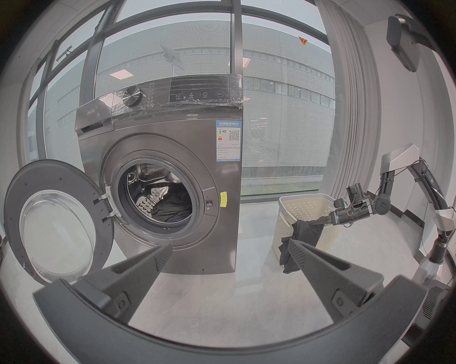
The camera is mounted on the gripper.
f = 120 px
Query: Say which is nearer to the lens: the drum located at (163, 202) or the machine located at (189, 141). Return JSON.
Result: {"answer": "machine"}
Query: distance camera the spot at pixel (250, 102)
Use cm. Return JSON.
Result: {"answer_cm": 93.8}
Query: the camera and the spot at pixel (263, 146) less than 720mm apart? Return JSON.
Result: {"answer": false}
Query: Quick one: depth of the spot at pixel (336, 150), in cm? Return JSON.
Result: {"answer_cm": 97.7}
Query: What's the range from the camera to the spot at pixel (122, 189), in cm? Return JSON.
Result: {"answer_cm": 38.1}
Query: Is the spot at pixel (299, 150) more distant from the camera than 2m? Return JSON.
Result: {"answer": false}
